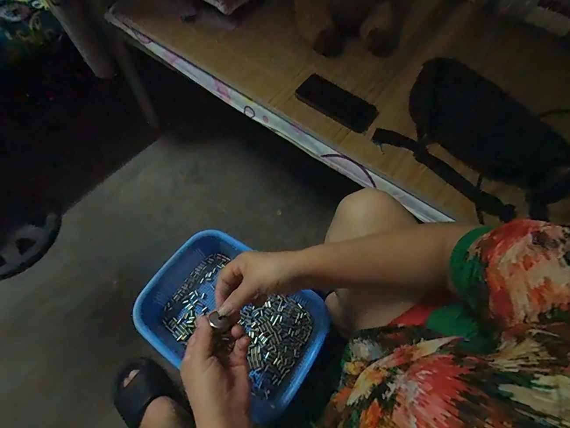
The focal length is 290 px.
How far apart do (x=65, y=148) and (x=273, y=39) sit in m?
0.696

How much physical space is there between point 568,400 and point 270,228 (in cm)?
80.2

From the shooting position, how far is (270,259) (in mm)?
371

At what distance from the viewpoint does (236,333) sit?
14.31 inches

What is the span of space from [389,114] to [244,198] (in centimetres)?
49.5

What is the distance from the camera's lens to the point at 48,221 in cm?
87.4

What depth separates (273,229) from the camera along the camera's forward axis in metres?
0.940

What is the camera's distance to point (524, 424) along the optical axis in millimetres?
182

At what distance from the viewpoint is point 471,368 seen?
0.845 feet

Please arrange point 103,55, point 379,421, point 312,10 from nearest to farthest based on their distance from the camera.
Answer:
point 379,421
point 312,10
point 103,55

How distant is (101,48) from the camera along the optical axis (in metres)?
0.831

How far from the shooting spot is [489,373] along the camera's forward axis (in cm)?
23.8

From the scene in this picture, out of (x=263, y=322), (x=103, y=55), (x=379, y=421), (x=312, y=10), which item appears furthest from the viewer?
(x=103, y=55)

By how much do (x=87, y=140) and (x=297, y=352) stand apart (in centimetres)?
87.6

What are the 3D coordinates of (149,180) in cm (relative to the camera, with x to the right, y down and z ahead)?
(-45.5, -11.1, 97.4)

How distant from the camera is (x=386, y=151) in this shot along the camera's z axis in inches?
22.24

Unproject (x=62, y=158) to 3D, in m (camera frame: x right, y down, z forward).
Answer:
(-0.669, -0.166, 0.874)

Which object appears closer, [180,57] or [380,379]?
[380,379]

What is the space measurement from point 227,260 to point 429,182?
408 mm

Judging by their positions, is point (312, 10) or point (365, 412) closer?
point (365, 412)

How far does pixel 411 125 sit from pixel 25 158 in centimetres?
103.0

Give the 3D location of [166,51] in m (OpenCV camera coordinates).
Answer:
(-0.281, -0.385, 0.690)

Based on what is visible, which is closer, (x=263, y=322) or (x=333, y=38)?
(x=263, y=322)
